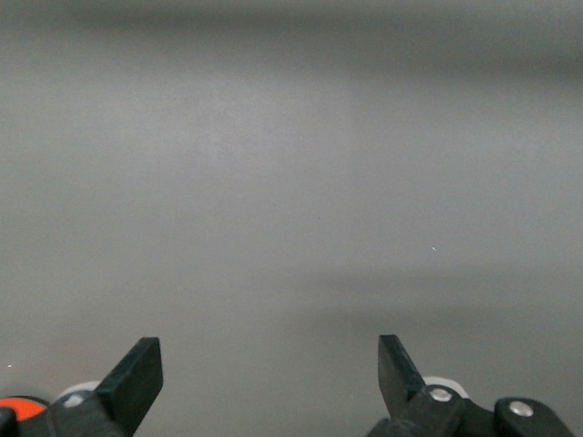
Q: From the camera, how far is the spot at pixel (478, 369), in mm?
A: Approximately 613 mm.
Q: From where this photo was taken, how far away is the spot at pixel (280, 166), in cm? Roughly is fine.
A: Approximately 58 cm.
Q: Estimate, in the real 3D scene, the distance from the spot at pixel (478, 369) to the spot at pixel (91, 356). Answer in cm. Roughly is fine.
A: Approximately 64 cm.
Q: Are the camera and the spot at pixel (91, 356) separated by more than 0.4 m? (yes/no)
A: Yes.
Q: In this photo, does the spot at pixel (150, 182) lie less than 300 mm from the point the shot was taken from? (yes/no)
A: No.
